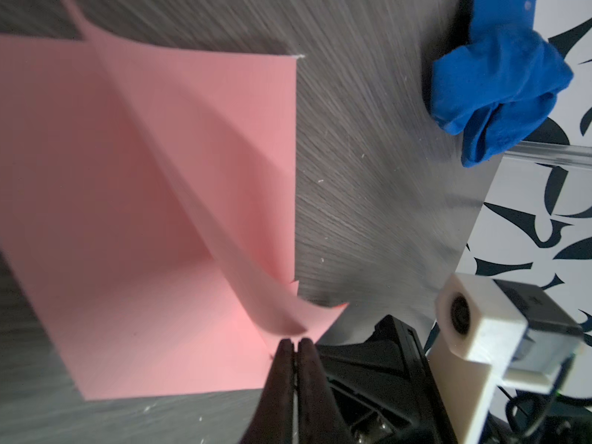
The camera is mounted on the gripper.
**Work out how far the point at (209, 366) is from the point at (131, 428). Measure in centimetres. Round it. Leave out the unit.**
4

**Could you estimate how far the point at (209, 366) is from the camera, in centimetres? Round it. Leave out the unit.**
13

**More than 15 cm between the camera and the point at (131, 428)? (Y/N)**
N.

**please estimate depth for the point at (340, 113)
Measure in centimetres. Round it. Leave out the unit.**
14

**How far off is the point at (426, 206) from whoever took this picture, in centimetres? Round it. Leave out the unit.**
30

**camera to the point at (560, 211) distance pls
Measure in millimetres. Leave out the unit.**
589

